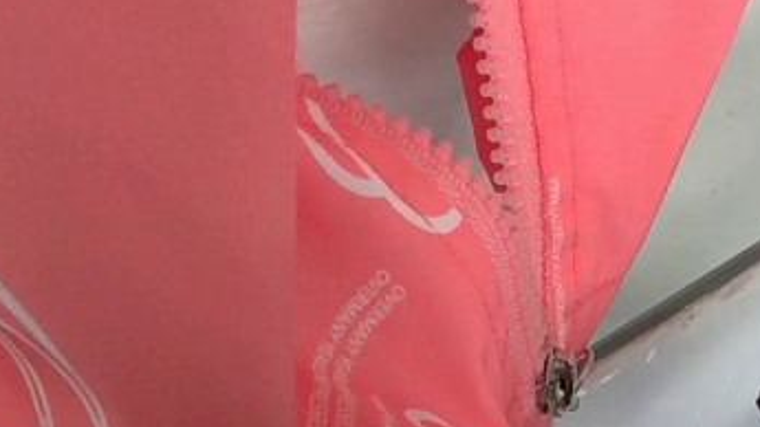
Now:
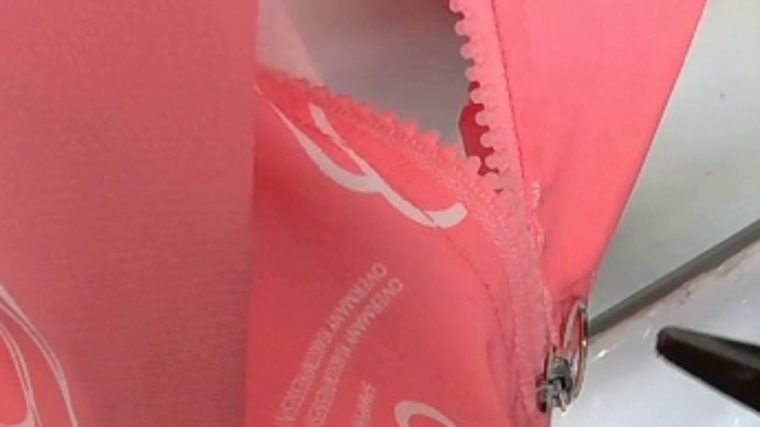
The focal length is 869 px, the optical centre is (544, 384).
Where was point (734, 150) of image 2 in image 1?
[741, 168]
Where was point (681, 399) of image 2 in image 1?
[682, 423]
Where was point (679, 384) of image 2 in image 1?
[680, 407]
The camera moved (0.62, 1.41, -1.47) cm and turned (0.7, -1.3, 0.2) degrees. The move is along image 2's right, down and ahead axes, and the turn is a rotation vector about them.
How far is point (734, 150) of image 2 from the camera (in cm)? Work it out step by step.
Match in image 1: (741, 168)
Lens distortion: small
Without the rotation = (741, 168) rotated by (-0.7, 1.3, -0.2) degrees = (760, 177)
Disparity in y = 177 - 150 = 27 px
Pixels from centre = 177 - 384 = -207 px
Depth = (focal length * move down - pixels from centre * move ahead) / disparity = (869 * 1.41 - (-207) * (-1.47)) / 27 = (1225.29 - 304.29) / 27 = 921 / 27 = 34.1 cm
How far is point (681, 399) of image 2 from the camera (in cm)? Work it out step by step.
Match in image 1: (682, 423)
Lens distortion: small
Without the rotation = (682, 423) rotated by (-0.7, 1.3, -0.2) degrees = (703, 433)
Disparity in y = 433 - 399 = 34 px
Pixels from centre = 433 - 384 = 49 px
Depth = (focal length * move down - pixels from centre * move ahead) / disparity = (869 * 1.41 - 49 * (-1.47)) / 34 = (1225.29 - (-72.03)) / 34 = 1297.32 / 34 = 38.2 cm
